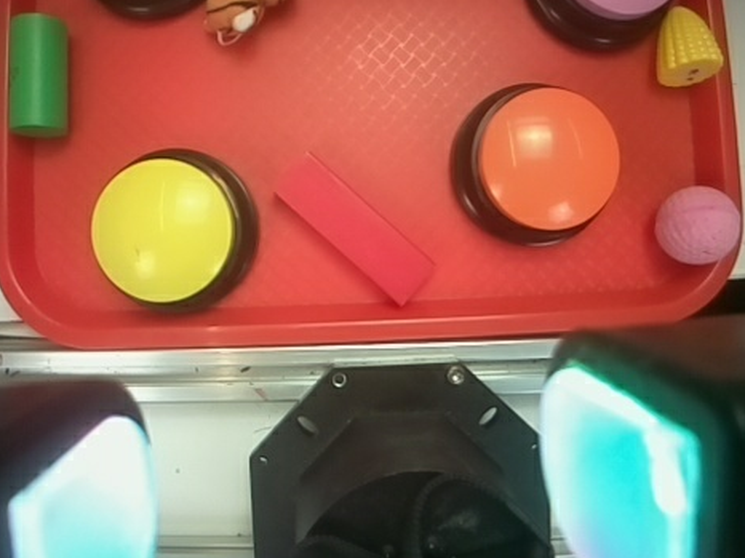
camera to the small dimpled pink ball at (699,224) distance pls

About 26.0 centimeters.

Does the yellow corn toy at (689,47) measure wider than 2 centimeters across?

yes

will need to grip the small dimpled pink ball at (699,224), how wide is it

Around 4.2 centimeters across.

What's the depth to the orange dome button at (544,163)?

Approximately 26.1 centimeters.

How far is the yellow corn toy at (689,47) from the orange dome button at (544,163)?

The distance is about 11.0 centimeters.

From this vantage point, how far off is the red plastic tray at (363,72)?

Maybe 29.7 centimeters.

